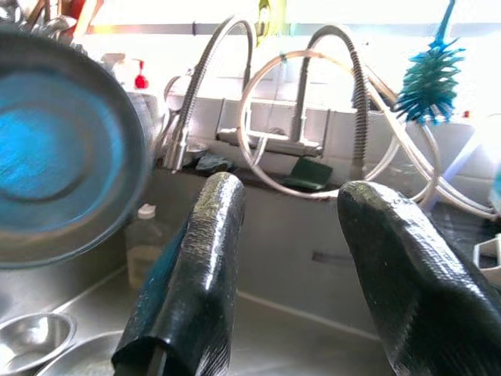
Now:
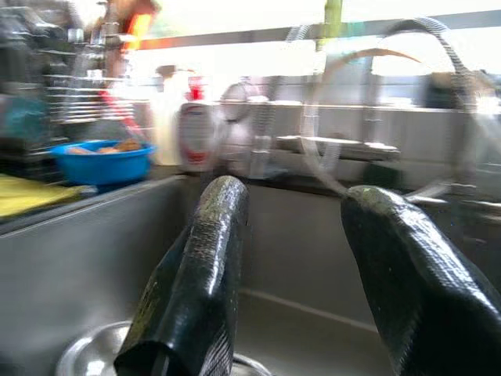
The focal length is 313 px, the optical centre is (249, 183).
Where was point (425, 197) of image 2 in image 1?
hidden
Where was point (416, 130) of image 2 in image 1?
[341, 129]
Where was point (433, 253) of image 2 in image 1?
on the gripper
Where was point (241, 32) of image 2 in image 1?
[186, 24]
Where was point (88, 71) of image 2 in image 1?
hidden
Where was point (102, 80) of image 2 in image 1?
hidden
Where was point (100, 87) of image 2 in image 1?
hidden
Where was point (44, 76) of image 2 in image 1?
out of view
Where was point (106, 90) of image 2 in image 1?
hidden
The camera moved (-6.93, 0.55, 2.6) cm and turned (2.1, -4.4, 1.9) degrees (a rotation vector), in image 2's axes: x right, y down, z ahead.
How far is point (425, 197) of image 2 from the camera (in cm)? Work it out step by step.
Match in image 1: hidden, so can't triangulate
Depth by eye ≈ 43.7 cm
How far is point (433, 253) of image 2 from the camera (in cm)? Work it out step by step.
Match in image 1: it moves with the camera, so can't triangulate
Depth by eye ≈ 6.0 cm
